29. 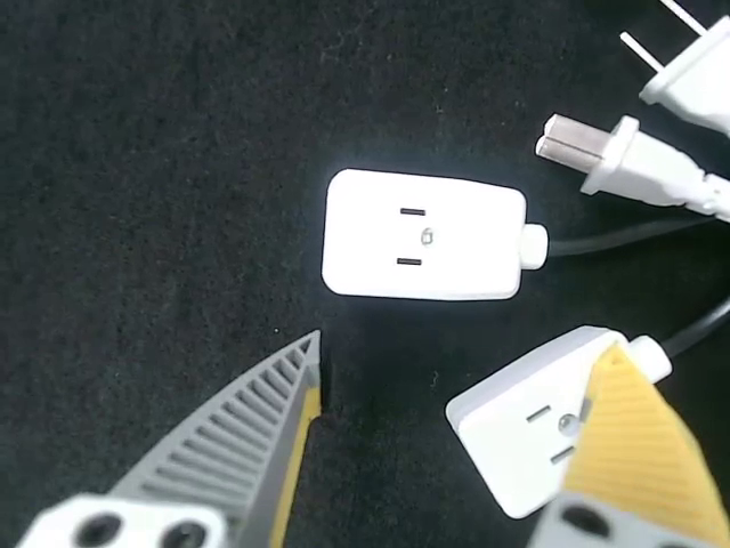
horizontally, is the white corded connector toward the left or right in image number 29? Right.
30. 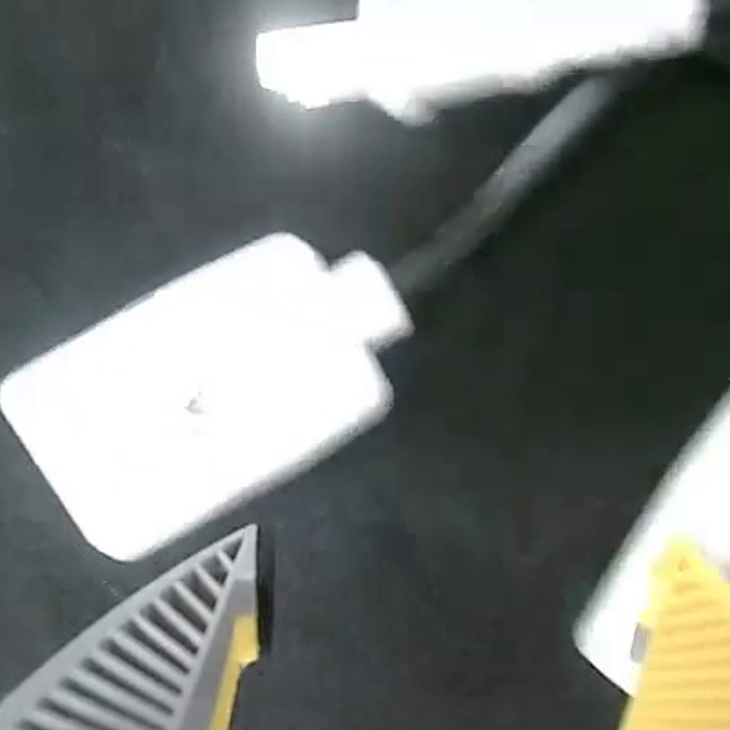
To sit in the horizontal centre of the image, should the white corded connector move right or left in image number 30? Right.
